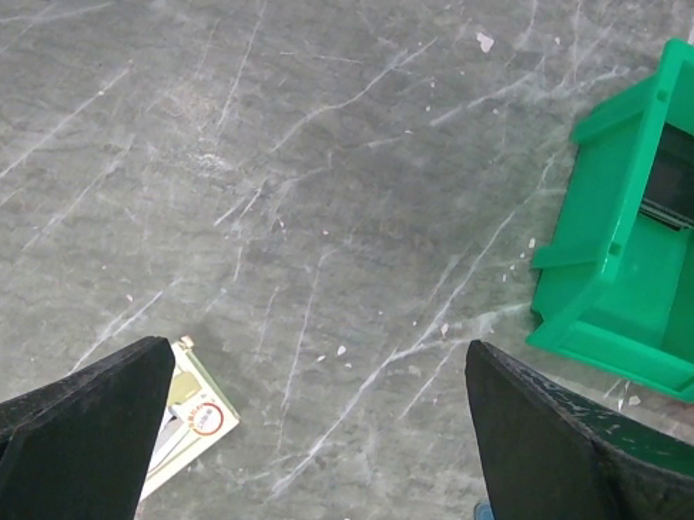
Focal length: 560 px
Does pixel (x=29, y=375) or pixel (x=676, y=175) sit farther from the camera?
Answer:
pixel (x=676, y=175)
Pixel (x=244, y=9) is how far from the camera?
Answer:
0.343 m
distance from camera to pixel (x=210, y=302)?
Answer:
0.323 m
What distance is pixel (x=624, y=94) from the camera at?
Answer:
0.334 m
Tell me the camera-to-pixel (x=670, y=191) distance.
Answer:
0.368 m
